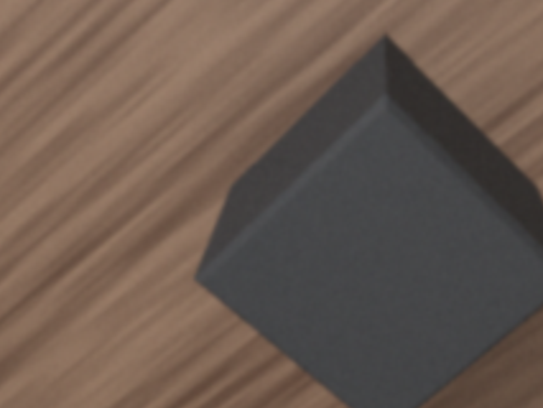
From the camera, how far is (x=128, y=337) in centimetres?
20.2

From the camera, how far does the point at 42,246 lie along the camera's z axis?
195 millimetres

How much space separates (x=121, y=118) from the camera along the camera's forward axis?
18.3 centimetres

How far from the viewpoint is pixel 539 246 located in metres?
0.14

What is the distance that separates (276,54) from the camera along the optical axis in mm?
175

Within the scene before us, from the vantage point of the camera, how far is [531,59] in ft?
0.56

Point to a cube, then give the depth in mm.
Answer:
(383, 240), 141 mm

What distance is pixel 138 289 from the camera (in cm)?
19.7

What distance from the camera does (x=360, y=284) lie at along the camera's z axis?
14.4 centimetres
